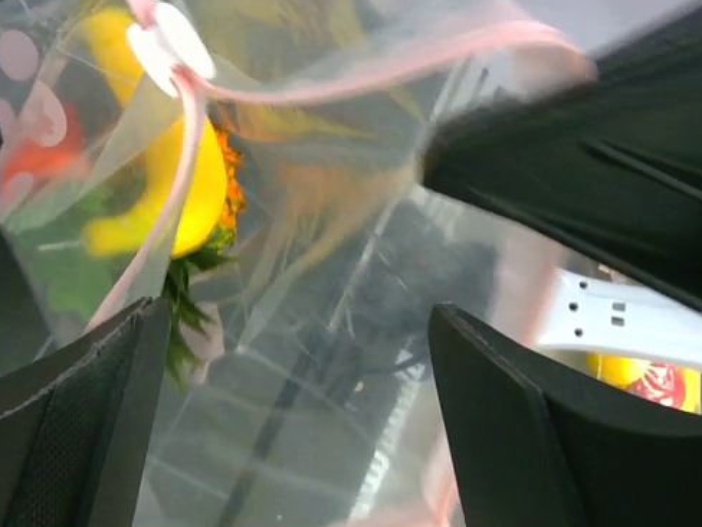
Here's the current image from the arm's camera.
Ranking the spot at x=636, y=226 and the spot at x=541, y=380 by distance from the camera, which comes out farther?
The spot at x=636, y=226.
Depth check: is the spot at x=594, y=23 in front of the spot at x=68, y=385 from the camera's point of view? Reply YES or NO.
NO.
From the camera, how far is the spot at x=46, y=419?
7.8 centimetres.
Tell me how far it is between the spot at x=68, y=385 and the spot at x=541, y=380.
7.5 centimetres.
